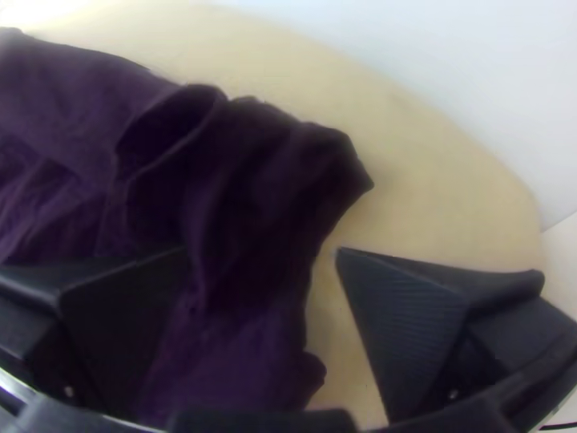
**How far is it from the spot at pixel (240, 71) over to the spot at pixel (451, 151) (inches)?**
10.6

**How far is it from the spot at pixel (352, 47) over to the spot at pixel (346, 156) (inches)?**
12.7

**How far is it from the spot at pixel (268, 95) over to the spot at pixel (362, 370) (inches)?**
10.1

